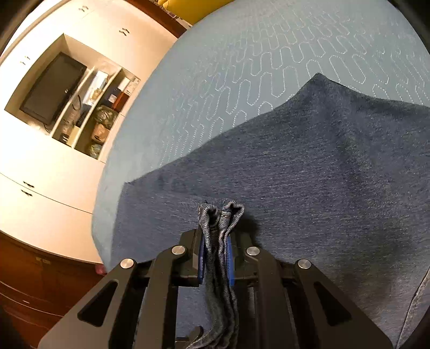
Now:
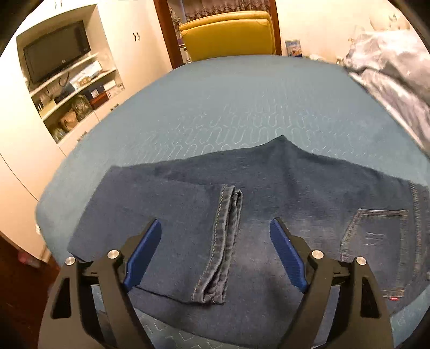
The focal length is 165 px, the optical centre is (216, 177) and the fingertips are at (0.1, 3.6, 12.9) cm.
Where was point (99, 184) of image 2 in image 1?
[117, 207]
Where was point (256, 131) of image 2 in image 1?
[278, 76]
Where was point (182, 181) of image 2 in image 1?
[183, 193]
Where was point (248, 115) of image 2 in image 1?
[261, 56]
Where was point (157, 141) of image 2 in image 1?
[164, 133]
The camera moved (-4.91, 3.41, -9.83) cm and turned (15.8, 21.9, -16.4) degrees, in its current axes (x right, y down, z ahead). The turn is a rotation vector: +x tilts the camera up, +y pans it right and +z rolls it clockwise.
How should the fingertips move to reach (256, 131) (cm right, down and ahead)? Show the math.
Same point in image 1: (278, 76)
Lens distortion: too large to triangulate
Depth by eye ≈ 27.0 cm
Right of the camera ≈ 6.9 cm
Down from the camera ≈ -7.8 cm
Offset = (right, down, depth) - fingertips = (6.9, -7.8, 27.0) - (0.1, 3.6, 12.9) = (6.8, -11.4, 14.1) cm
Between the fingers? no
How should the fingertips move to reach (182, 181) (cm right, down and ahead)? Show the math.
Same point in image 1: (183, 193)
Lens distortion: small
Without the rotation = (183, 193) rotated by (-15.8, -21.9, 16.4) degrees = (91, 225)
Shift in x = 91 - 182 = -91 px
Pixels from centre = 91 - 216 = -125 px
Depth = (focal length × move right - pixels from centre × move ahead) / shift = (165 × (-4.91) - (-125) × (-9.83)) / (-91) = (-810.15 - 1228.75) / (-91) = -2038.9 / (-91) = 22.4 cm
Right of the camera = (x - centre x) × depth / focal length = (182 - 216) × 22.4 / 165 = -4.6 cm
Down from the camera = (y - centre y) × depth / focal length = (181 - 177) × 22.4 / 165 = 0.5 cm
Offset = (right, down, depth) - fingertips = (-4.6, 0.5, 22.4) - (0.1, 3.6, 12.9) = (-4.7, -3.1, 9.5) cm
Between the fingers? no
